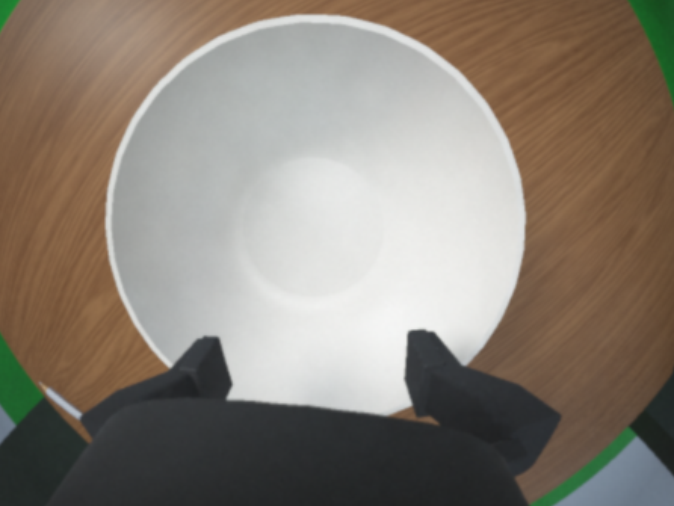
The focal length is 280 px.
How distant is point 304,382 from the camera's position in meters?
0.123

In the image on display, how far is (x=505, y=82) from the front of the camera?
0.370 ft

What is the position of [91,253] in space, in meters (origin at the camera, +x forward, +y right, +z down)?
(0.133, -0.157, 0.002)

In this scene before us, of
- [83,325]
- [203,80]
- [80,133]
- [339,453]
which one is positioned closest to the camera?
[339,453]

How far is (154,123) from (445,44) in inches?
5.37

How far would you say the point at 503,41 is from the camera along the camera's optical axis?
0.346 feet

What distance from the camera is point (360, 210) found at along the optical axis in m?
0.127

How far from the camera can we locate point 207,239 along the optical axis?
0.403 ft

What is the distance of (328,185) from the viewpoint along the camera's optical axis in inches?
4.86

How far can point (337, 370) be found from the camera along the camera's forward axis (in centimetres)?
12.6

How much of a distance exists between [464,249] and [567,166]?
0.100m

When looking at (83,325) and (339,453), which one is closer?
(339,453)

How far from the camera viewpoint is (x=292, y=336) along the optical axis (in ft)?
0.442

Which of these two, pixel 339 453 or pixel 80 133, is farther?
pixel 80 133

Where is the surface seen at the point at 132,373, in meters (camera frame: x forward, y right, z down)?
(0.159, -0.152, 0.091)

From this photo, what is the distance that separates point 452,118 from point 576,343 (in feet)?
0.686

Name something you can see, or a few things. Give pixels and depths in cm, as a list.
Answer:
- bowl (315, 210): 12.7 cm
- pencil (67, 404): 17.0 cm

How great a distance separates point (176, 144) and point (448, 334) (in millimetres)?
136
